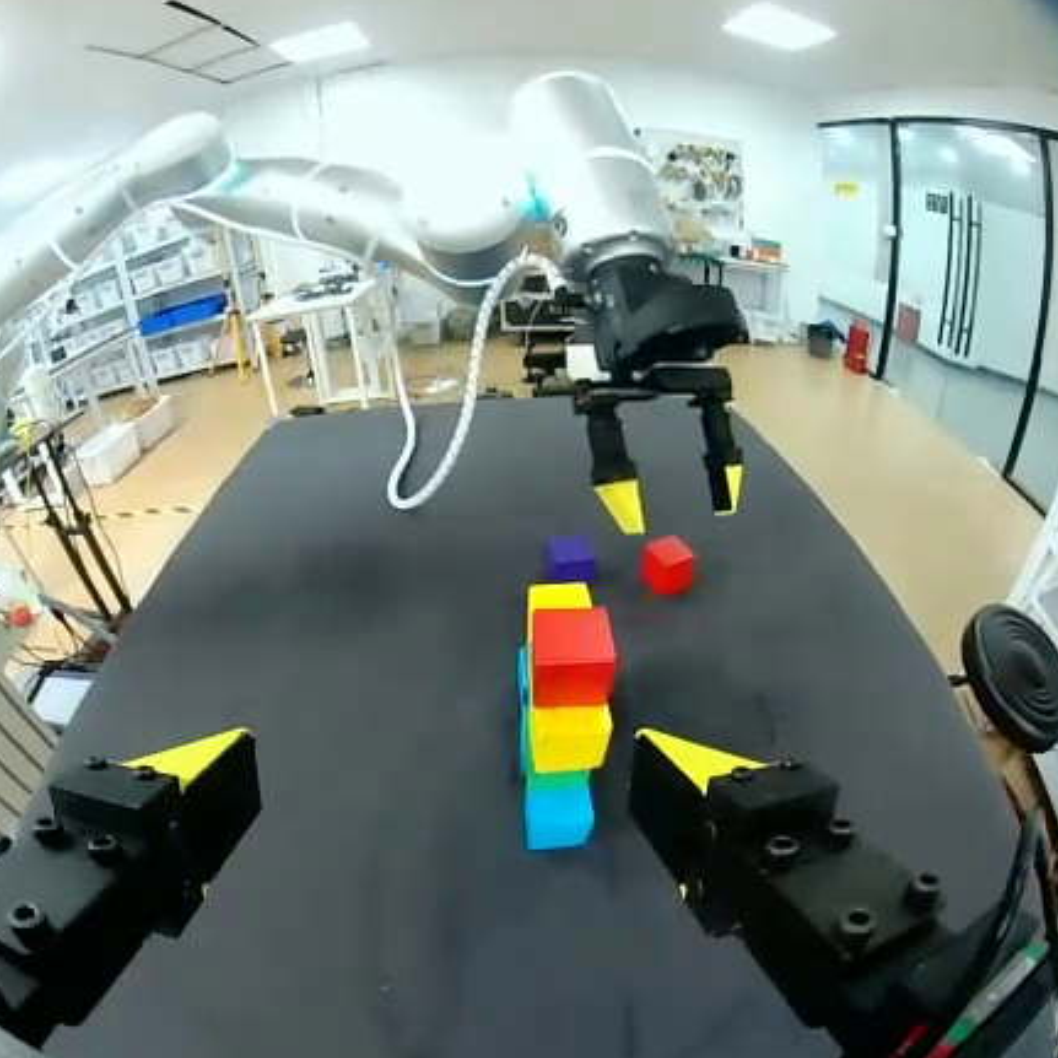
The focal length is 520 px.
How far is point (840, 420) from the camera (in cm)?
240.5
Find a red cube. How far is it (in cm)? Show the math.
Position in the image: (575, 646)
Opposite edges: (571, 610), (576, 706)
Span in the image = √((576 − 571)² + (706 − 610)²) = 96 px
True span ≈ 3.8 cm
Depth = focal length × true span / span in the image = 520 × 3.8 / 96 = 20.6 cm
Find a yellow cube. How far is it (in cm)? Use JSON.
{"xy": [570, 735], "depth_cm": 19.6}
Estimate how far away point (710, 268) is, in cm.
349.7
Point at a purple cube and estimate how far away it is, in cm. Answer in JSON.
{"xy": [570, 556], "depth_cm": 37.9}
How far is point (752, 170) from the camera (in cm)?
301.3
